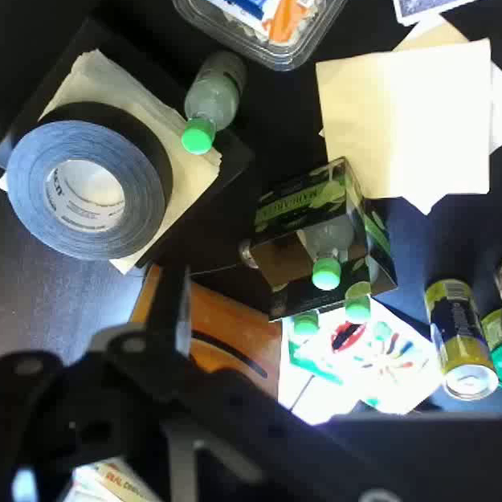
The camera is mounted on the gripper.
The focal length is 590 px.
Operator: With pixel x increasing to the right, is the image centre's x minus the tape's x-coordinate positive or negative?
Robot: positive
Operator: If something were placed exactly halfway between the bottle at (213, 97) and the tape, would it appear to the left of the bottle at (213, 97)?
Robot: yes
Operator: Suppose you tipped the photo onto its side so its top edge faced right. Which of the tape or the bottle at (213, 97) would sit nearer the right edge?
Robot: the bottle
Operator: If the items were listed from top to bottom as they appear in the image, would the bottle at (213, 97) come before the tape?
Robot: yes
